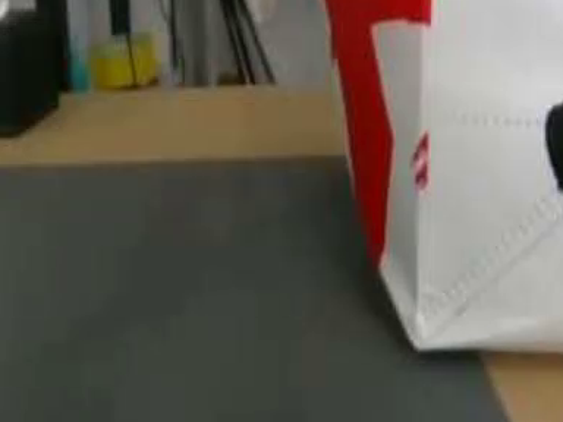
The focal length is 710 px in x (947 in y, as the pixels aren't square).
Compute the depth of the spot at pixel (x=380, y=233) in camera coordinates. Report lengths in cm. No need to be exact. Answer in JSON.
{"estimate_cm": 43}
Okay, the spot at pixel (x=76, y=71) versus the spot at pixel (x=543, y=242): which one's closer to the camera? Answer in JSON.
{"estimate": "spot at pixel (x=543, y=242)"}
Determine whether the spot at pixel (x=201, y=93) or the spot at pixel (x=293, y=230) is closer to the camera. Answer in JSON.
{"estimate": "spot at pixel (x=293, y=230)"}
